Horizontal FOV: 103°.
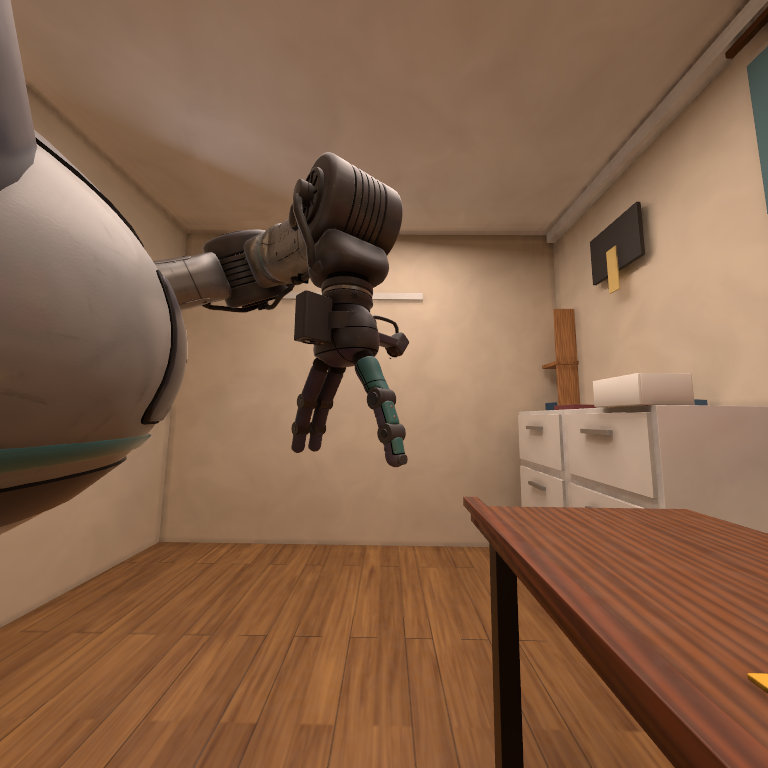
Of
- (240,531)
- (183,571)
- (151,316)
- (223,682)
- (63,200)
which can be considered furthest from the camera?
(240,531)

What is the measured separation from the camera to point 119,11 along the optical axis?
1250 millimetres

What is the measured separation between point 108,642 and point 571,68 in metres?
3.416

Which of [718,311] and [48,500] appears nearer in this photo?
[48,500]

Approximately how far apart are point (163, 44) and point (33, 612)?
2843 millimetres

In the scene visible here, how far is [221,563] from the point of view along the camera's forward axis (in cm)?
211.4

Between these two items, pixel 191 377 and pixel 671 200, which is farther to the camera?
pixel 191 377

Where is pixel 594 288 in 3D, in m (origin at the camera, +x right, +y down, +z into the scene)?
(1.506, -0.683, 2.164)

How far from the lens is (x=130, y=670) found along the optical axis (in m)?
1.218

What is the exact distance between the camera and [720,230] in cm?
134.6

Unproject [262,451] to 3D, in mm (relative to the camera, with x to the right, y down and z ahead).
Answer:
(-1019, 566, 2535)

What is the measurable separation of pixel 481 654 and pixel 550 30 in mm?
2713

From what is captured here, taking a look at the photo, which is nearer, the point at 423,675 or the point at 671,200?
the point at 423,675

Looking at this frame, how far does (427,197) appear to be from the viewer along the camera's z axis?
2281 millimetres

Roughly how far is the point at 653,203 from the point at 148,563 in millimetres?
3890

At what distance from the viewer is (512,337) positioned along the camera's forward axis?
2.625 meters

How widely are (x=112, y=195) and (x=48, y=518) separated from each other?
2.025 meters

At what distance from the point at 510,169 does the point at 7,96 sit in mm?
2562

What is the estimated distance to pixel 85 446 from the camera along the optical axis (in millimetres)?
97

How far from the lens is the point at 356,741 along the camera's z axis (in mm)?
960

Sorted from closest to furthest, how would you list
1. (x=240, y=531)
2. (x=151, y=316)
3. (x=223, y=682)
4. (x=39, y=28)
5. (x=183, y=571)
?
(x=151, y=316) < (x=223, y=682) < (x=39, y=28) < (x=183, y=571) < (x=240, y=531)

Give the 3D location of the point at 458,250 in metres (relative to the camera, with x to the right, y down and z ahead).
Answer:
(0.670, -1.201, 2.721)

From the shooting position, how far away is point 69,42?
1356 mm
